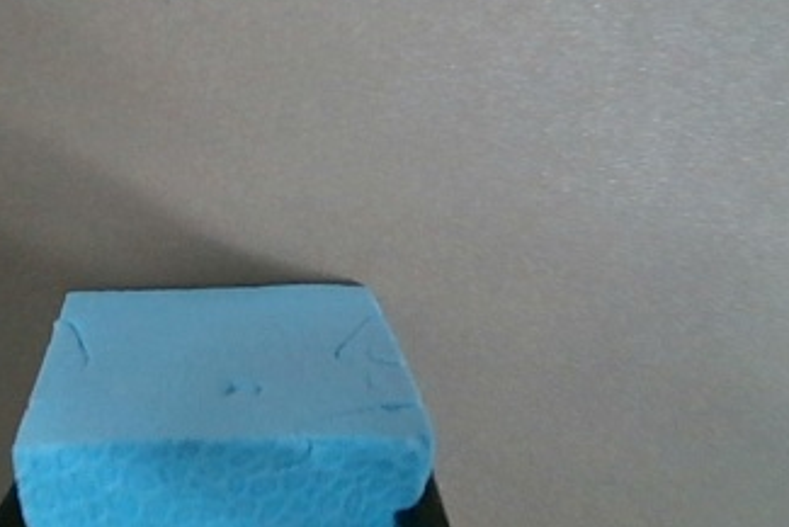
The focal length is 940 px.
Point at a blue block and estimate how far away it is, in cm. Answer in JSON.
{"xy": [222, 448], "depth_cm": 13.1}
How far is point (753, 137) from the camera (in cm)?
18.4
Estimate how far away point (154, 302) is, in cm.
17.4
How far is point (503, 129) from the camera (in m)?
0.179
